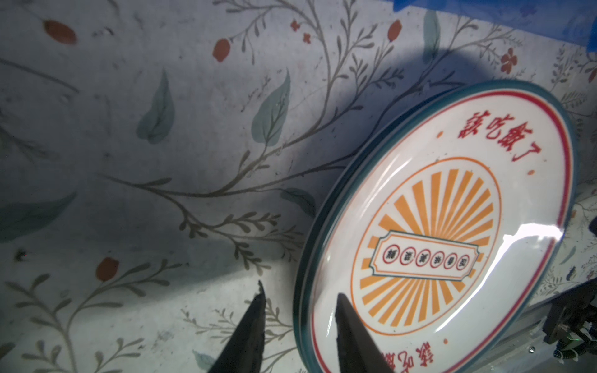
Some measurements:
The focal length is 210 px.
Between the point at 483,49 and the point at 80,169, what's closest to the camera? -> Measured from the camera, the closer of the point at 483,49 and the point at 80,169 is the point at 80,169.
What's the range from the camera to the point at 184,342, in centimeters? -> The depth at the point at 184,342 is 11.4 cm.
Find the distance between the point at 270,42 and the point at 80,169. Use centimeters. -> The distance separating the point at 270,42 and the point at 80,169 is roughly 8.7 cm.
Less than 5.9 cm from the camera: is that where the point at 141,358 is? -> No.
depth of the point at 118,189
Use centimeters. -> The point at 118,189 lies at roughly 8.5 cm from the camera.
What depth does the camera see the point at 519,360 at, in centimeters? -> The z-distance from the camera to the point at 519,360 is 28.0 cm.
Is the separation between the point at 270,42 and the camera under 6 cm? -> No.
